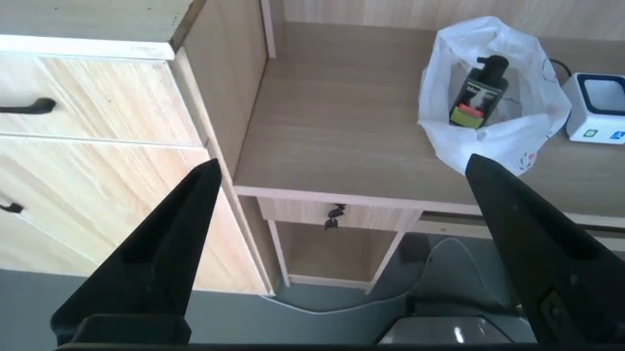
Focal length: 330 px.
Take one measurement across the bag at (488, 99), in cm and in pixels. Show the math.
Physical size ~ 21.7 cm
Endpoints: (426, 68), (553, 133)
Size in the image = sqrt((553 - 426)**2 + (133 - 68)**2) = 143 px
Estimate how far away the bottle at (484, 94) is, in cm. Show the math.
Physical size ~ 6.1 cm
Endpoints: (464, 82), (497, 102)
Size in the image = sqrt((497 - 464)**2 + (102 - 82)**2) = 39 px
Distance from the camera = focal length * physical size / size in the image = 330 * 6.1 / 39 = 51.6 cm
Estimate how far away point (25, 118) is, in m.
0.391
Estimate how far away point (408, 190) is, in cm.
50.6
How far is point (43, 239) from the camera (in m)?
0.758
